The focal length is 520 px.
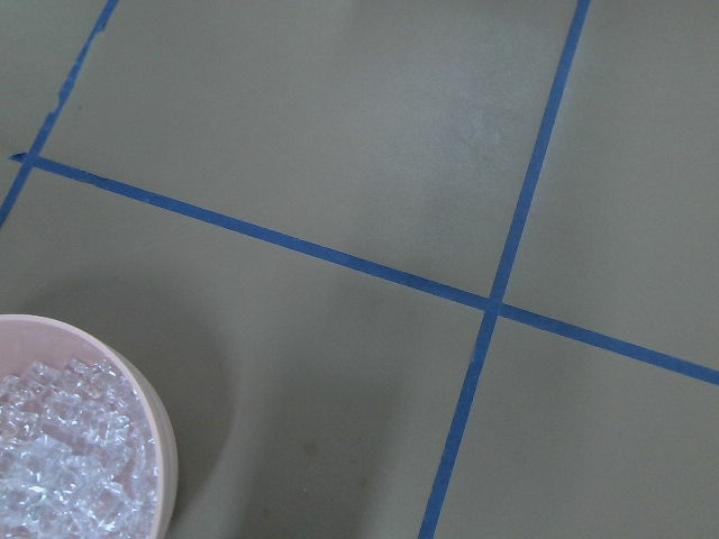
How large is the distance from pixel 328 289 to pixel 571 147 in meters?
0.226

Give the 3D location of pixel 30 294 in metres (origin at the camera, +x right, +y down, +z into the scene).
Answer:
(-0.263, 0.022, 0.413)

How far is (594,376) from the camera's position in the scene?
377 mm

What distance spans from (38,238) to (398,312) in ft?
0.980

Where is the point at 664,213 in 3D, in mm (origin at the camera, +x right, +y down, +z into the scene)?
(235, -42, 402)

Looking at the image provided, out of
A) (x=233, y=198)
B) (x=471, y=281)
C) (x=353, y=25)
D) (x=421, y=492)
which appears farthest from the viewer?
(x=353, y=25)

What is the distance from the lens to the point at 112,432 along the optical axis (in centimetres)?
34.7

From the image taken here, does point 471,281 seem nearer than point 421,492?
No

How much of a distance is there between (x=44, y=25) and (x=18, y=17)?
0.028m

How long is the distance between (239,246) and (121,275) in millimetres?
96

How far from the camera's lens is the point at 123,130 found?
443mm

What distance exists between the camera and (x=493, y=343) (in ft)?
1.267

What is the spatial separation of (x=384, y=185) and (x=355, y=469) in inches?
8.55

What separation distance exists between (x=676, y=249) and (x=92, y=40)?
523 mm

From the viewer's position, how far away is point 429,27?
1.477 feet

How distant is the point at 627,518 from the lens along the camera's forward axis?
35.5 centimetres

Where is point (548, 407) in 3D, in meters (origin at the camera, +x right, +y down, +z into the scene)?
(0.135, 0.100, 0.374)

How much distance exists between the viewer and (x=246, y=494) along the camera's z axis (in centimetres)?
37.1

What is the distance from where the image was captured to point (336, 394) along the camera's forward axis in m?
0.383

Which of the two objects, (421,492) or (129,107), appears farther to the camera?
(129,107)

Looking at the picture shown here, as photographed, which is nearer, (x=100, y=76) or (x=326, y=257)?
(x=326, y=257)

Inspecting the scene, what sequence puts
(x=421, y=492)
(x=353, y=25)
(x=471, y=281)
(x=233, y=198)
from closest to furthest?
1. (x=421, y=492)
2. (x=471, y=281)
3. (x=233, y=198)
4. (x=353, y=25)

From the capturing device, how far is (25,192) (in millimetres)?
434
